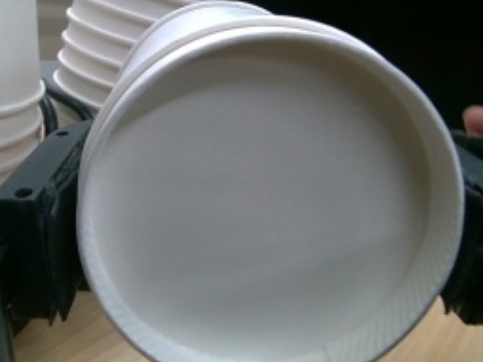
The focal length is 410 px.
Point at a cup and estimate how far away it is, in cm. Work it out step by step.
Pixel: (270, 191)
Edge pixels: (80, 185), (463, 185)
Size in the image = 463 - 80 = 383 px
Real size ≈ 6.8 cm
Depth = focal length * real size / size in the image = 410 * 6.8 / 383 = 7.3 cm
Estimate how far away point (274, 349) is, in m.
0.082
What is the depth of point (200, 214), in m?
0.078
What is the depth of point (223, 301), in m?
0.081
